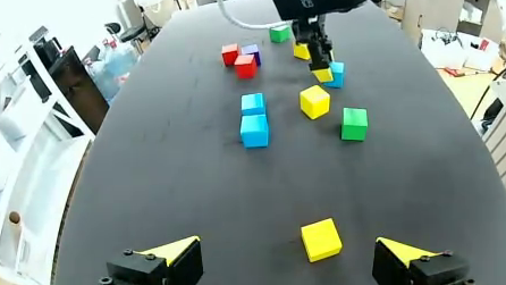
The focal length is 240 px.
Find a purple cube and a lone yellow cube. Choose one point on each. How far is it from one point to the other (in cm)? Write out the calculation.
Purple cube: at (250, 51), depth ≈ 40.2 cm
Lone yellow cube: at (321, 239), depth ≈ 20.5 cm
Offset in the image plane ≈ 27.9 cm
Depth offset = 40.2 - 20.5 = 19.7 cm
Straight-line distance = √(offset in the image plane² + depth offset²) = √(27.9² + 19.7²) = 34.2 cm
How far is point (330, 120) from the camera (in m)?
0.326
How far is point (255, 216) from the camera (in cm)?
25.3
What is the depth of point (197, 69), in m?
0.439
